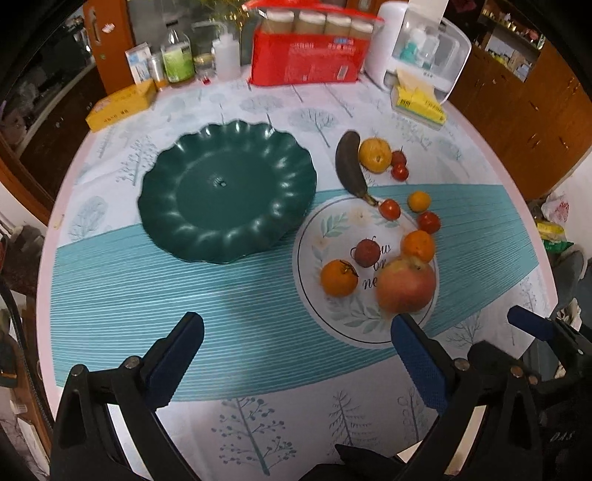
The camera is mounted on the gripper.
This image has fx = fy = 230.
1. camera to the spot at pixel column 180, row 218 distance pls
Relative to the camera, the spot at pixel column 180, row 218 sits at a depth of 26.3 centimetres.
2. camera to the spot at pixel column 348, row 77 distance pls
Relative to the camera, the spot at pixel column 348, row 77 sits at a depth of 44.8 centimetres.
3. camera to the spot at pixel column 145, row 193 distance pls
Relative to the camera, the spot at pixel column 145, row 193 sits at a depth of 25.2 centimetres.
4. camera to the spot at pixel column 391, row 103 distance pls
Relative to the camera, the spot at pixel column 391, row 103 sits at a depth of 45.1 centimetres.
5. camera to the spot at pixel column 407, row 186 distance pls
Relative to the camera, the spot at pixel column 407, row 186 sits at a depth of 33.1 centimetres.
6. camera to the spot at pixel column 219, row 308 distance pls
Relative to the camera, the spot at pixel column 219, row 308 sits at a depth of 23.2 centimetres.
